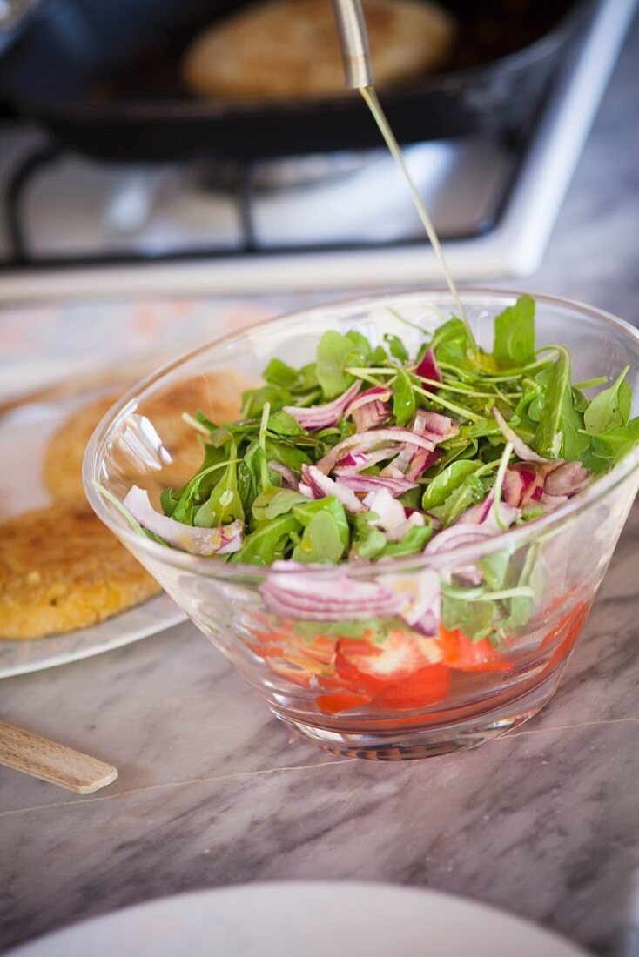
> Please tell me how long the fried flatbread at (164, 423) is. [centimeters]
approx. 11.3 centimeters
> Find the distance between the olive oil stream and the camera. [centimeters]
approx. 70.7 centimeters
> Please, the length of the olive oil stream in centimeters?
approx. 11.9 centimeters
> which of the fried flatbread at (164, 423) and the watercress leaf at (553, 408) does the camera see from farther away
the fried flatbread
